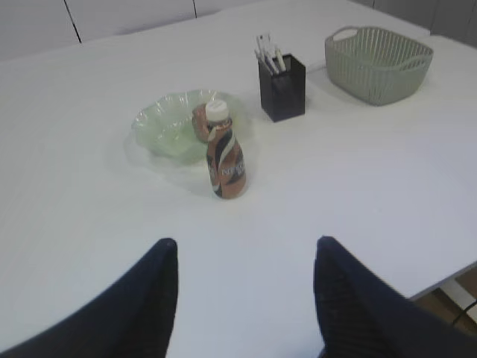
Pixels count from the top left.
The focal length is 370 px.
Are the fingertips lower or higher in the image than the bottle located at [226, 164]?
lower

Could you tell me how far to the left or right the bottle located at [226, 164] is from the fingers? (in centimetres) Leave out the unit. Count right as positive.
-2.4

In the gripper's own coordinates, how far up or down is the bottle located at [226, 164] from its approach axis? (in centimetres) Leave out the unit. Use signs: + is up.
-11.9

